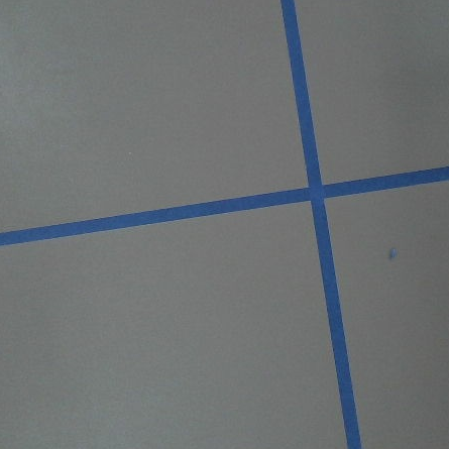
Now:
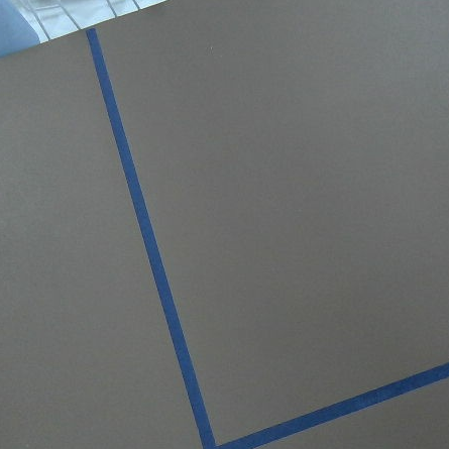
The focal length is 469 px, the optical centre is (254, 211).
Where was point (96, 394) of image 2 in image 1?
[203, 117]
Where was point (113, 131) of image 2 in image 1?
out of view
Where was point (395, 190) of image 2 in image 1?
out of view
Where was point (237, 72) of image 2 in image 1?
out of view
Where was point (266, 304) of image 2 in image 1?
[398, 56]
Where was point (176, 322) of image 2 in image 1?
[296, 59]
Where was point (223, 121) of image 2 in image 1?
out of view
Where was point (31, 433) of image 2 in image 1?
[132, 144]
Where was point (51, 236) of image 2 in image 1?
out of view
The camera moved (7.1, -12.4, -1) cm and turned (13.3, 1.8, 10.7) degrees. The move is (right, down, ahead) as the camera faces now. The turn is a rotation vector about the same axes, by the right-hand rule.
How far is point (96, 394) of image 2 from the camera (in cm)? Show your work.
Same point in image 1: (203, 117)
Lens distortion: small
Without the rotation = (203, 117) rotated by (-13.3, -1.8, -10.7) degrees = (183, 239)
Shift in y = 239 - 394 = -155 px
Pixels from centre = 239 - 211 = 28 px
Depth = (focal length * move down - pixels from centre * move ahead) / shift = (469 * (-12.4) - 28 * (-1)) / (-155) = (-5815.6 - (-28)) / (-155) = -5787.6 / (-155) = 37.3 cm
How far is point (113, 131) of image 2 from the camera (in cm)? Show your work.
Same point in image 1: out of view, so can't triangulate
Depth by eye ~ 42.9 cm
